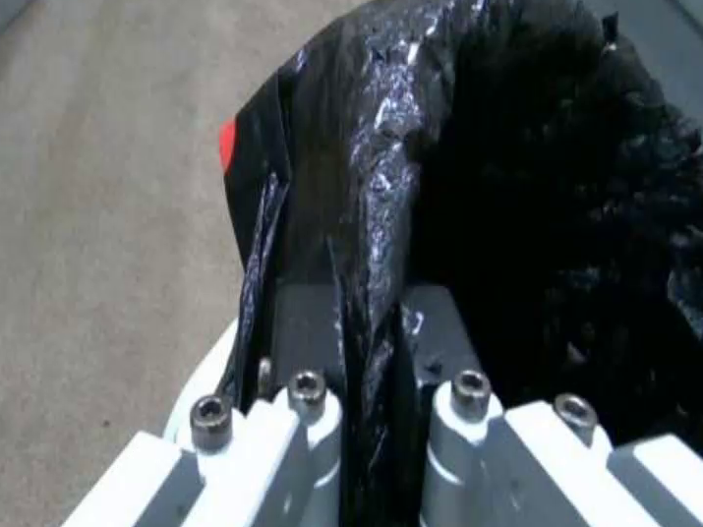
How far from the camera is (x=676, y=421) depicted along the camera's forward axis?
207 millimetres

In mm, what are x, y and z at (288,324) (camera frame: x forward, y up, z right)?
(99, -10, -13)

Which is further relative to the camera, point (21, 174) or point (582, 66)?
point (21, 174)

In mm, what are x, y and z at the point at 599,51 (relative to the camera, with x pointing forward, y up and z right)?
(179, 56, 88)

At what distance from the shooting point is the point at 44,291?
543 millimetres

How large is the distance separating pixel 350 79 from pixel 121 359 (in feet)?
1.598

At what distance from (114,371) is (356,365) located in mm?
494

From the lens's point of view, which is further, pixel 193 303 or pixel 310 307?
pixel 193 303

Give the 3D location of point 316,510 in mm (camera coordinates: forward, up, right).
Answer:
(86, -33, -6)

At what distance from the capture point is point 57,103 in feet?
2.393

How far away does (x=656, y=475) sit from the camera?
7.1cm

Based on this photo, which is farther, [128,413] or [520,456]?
[128,413]

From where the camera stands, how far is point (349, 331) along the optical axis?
4.08 inches

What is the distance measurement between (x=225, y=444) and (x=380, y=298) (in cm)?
3.8

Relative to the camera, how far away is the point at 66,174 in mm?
651

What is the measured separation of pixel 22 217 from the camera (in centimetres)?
59.2

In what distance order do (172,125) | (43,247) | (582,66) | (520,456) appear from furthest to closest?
(172,125)
(43,247)
(582,66)
(520,456)

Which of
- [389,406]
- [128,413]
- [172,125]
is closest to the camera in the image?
[389,406]

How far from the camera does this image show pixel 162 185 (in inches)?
26.89

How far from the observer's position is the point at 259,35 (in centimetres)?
96.8

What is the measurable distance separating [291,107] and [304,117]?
1.1cm

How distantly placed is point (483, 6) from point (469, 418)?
10.1cm

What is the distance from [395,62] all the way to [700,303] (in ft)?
0.510
